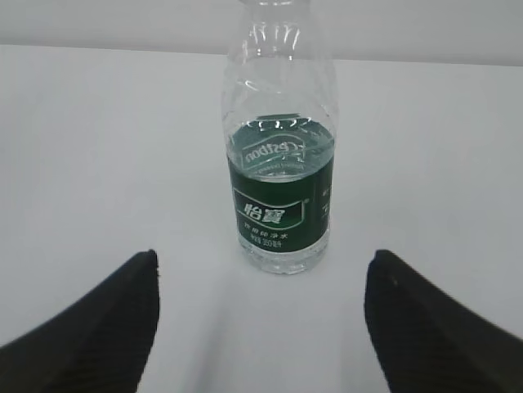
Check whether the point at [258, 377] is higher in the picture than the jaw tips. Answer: No.
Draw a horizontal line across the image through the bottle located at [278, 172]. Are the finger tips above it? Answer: No.
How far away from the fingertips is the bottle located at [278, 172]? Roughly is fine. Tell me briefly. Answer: That's about 75 millimetres.
